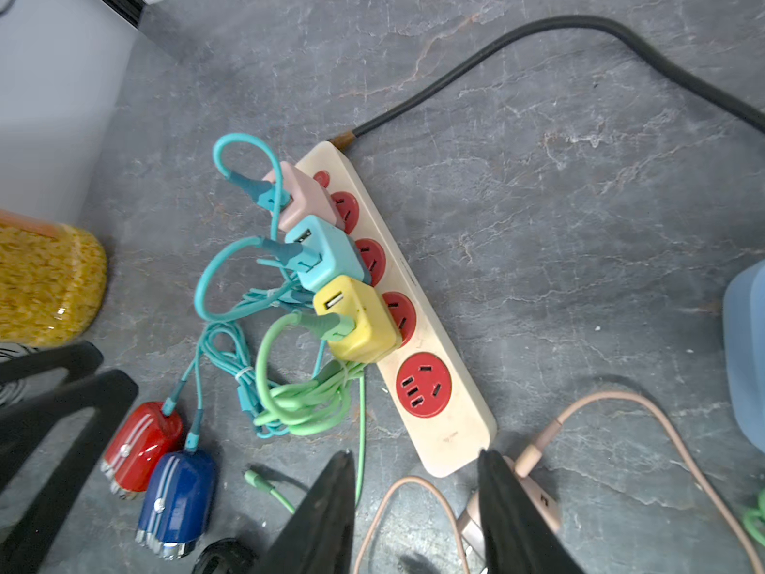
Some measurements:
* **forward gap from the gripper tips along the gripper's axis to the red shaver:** 13 cm
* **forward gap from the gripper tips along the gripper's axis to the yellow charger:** 9 cm
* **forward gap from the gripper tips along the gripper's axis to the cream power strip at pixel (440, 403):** 8 cm
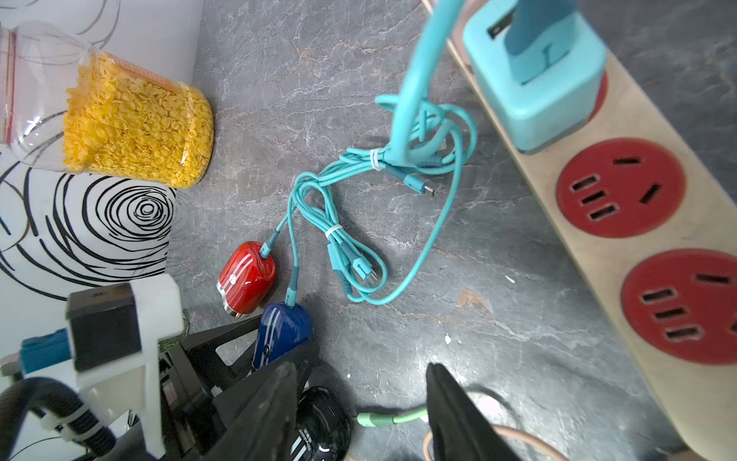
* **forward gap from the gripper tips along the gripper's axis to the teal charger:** 2 cm
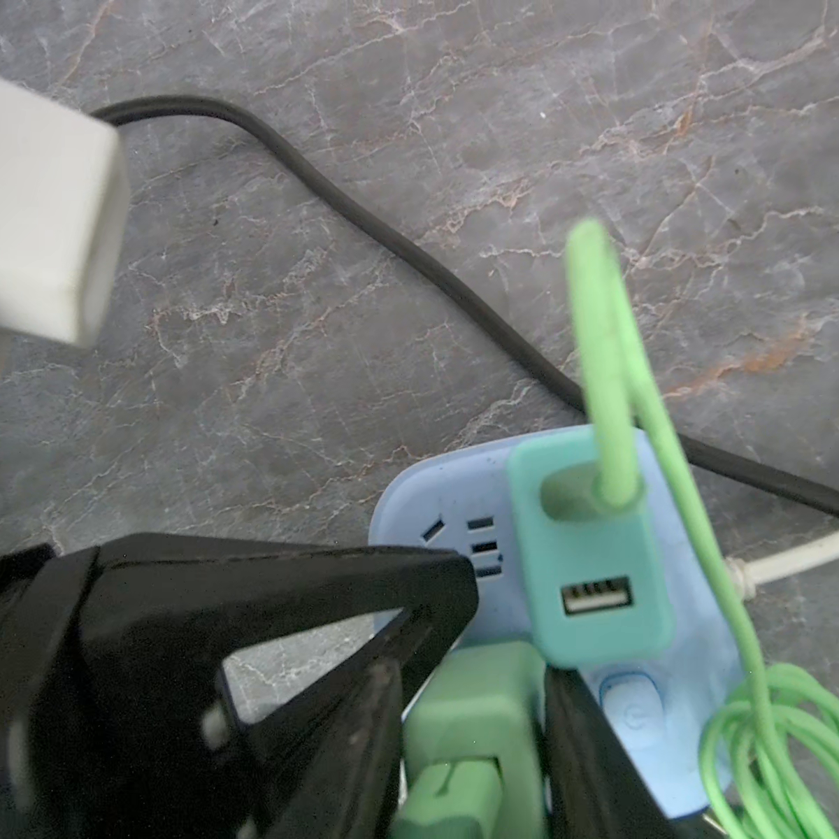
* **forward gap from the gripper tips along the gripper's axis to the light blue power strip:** 5 cm
